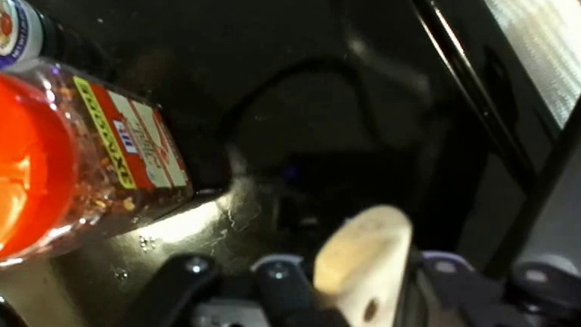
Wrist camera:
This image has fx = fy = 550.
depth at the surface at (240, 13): 289 mm.
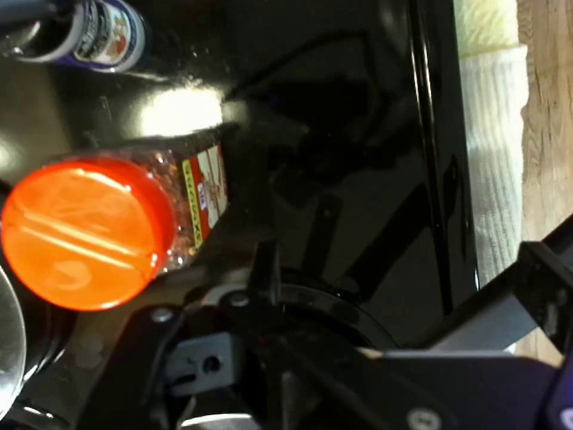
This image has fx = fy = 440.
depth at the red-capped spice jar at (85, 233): 160 mm.
